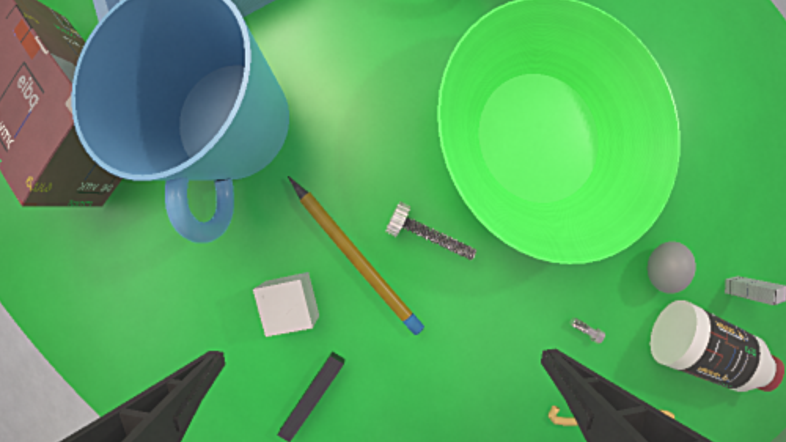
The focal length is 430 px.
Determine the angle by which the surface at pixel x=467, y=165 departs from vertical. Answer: Approximately 33 deg.
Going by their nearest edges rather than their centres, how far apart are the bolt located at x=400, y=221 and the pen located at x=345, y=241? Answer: Approximately 19 millimetres.
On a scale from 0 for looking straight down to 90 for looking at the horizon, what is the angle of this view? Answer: Approximately 3 deg.
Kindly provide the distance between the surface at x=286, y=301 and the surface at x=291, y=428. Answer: Approximately 90 millimetres.
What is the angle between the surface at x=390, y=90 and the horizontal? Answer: Approximately 0 deg.
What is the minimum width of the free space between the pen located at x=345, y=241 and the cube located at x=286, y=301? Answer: Approximately 24 millimetres.
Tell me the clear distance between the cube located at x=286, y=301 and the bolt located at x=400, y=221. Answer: Approximately 52 millimetres.
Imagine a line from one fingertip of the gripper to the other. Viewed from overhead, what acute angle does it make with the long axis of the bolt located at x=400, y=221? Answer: Approximately 26 deg.
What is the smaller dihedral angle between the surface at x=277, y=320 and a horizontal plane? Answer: Approximately 0 deg.
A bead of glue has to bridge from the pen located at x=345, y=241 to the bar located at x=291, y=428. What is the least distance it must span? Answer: Approximately 43 millimetres.
